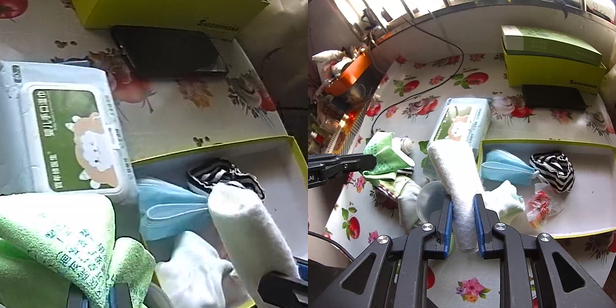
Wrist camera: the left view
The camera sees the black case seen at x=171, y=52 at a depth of 17.2 inches.
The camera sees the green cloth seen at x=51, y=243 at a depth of 4.4 inches.
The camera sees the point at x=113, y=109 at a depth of 10.8 inches.
